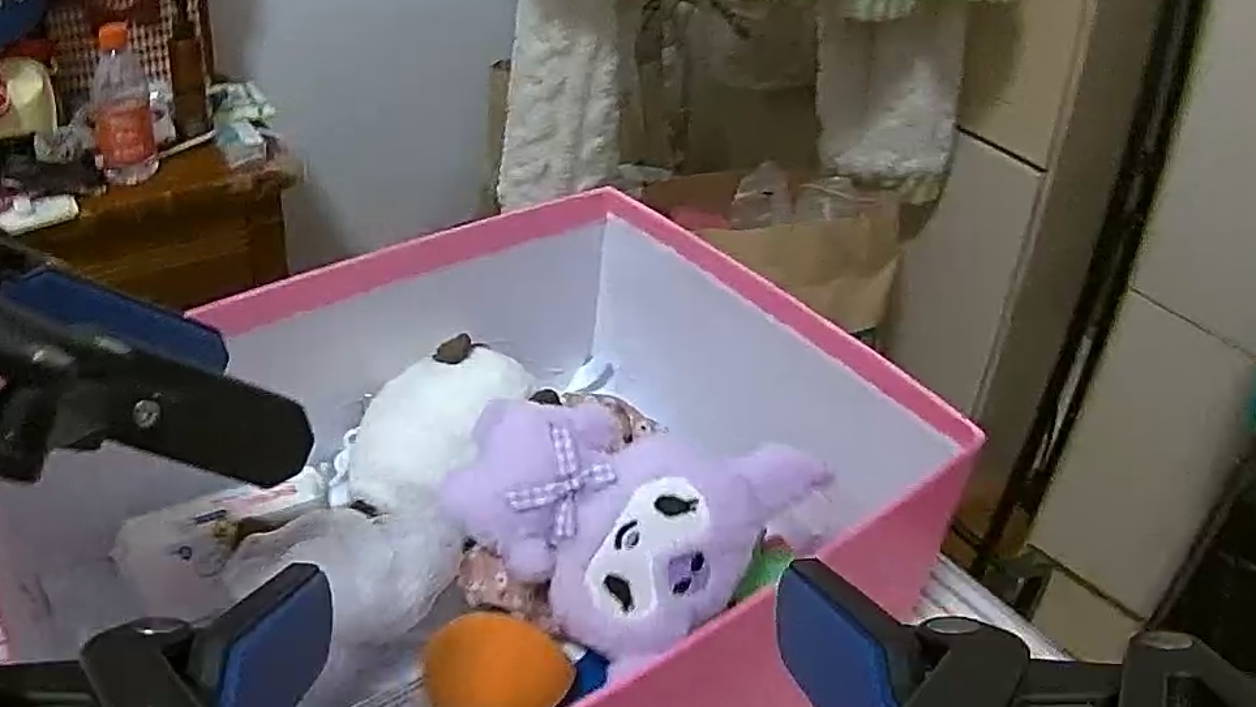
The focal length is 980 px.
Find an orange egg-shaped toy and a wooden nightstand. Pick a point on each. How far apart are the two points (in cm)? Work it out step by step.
Orange egg-shaped toy: pixel (496, 675), depth ≈ 29.0 cm
Wooden nightstand: pixel (184, 239), depth ≈ 101.1 cm
Difference in the image plane ≈ 45.0 cm
Depth difference = 101.1 - 29.0 = 72.1 cm
Distance = √(difference in the image plane² + depth difference²) = √(45.0² + 72.1²) = 85.0 cm
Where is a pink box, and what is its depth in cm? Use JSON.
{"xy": [575, 279], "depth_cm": 44.2}
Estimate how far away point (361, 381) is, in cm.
39.5
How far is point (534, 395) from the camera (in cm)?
37.1
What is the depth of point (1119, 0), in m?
0.938
